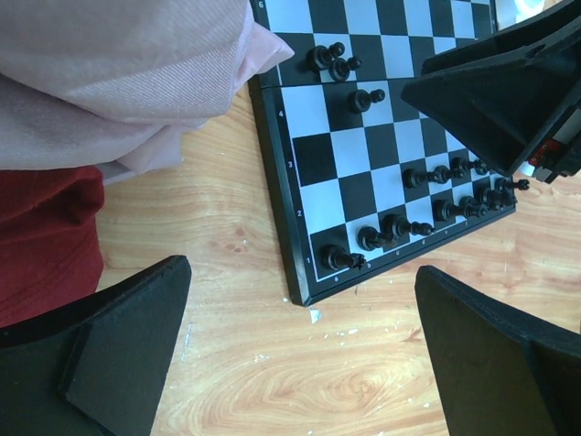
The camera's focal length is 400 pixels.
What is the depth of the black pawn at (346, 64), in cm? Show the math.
Actual size ≈ 2.0 cm
Edges: (332, 78), (354, 57)
Apparent size = √((354 - 332)² + (78 - 57)²) = 30 px
Distance from the camera = focal length × actual size / apparent size = 400 × 2.0 / 30 = 26.7 cm
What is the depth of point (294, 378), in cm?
27.7
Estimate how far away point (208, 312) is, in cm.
24.0
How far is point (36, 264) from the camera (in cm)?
16.2
